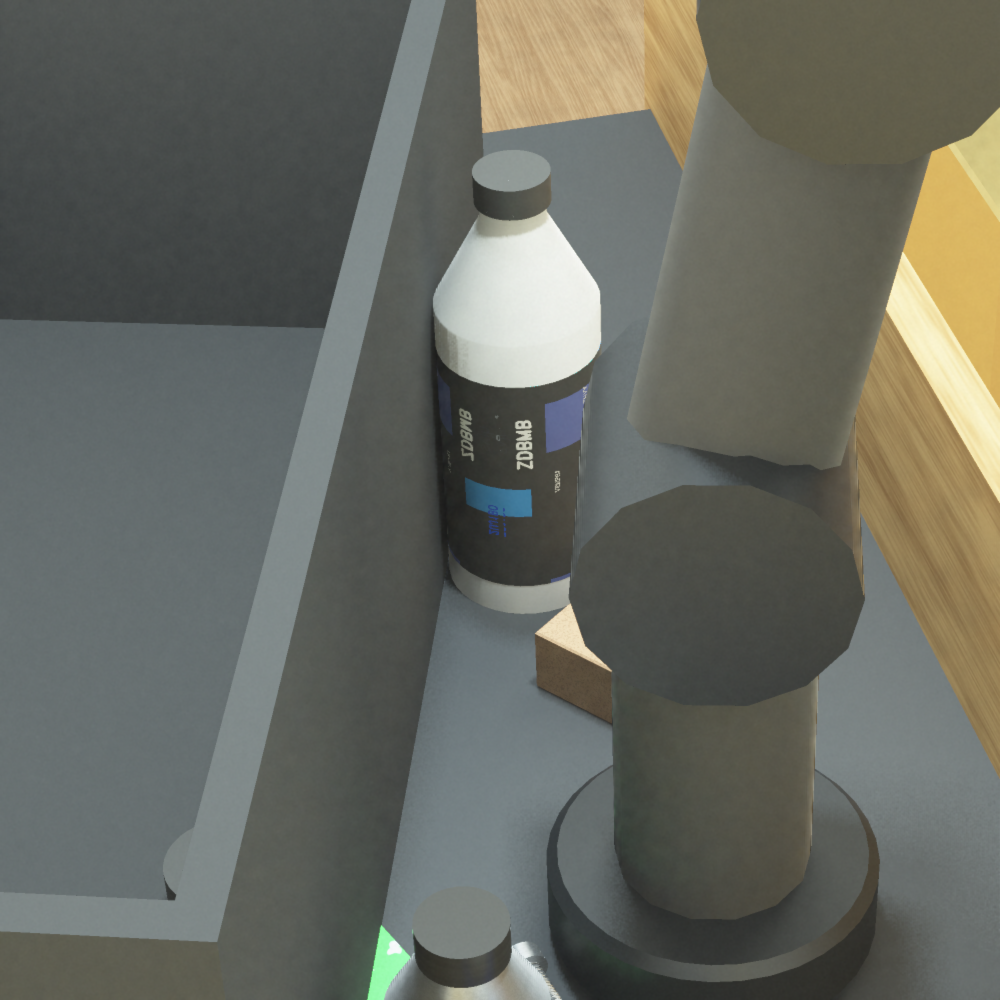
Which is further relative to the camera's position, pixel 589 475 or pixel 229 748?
pixel 589 475

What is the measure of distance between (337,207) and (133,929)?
0.604 meters

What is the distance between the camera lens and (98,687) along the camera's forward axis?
1121 mm

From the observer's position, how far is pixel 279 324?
51.84 inches

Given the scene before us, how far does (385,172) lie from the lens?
3.314 feet

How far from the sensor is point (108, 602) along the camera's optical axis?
45.79 inches

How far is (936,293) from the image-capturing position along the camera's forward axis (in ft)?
8.234

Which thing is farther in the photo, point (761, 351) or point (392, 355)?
point (392, 355)

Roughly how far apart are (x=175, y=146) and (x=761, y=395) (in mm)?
507

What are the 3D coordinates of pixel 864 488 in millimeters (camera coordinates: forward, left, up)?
(1184, -155, 5)

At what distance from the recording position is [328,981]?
89.9 cm

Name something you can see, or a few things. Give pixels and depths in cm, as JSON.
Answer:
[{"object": "bottle", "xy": [513, 390], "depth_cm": 108.1}]

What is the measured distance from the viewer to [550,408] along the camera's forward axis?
42.89 inches

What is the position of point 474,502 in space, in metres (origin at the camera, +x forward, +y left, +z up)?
(1.124, 0.010, -0.001)

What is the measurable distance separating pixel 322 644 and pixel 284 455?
38.1 cm

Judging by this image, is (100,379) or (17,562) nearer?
(17,562)

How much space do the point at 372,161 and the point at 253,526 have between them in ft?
0.772

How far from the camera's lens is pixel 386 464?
99.0 cm
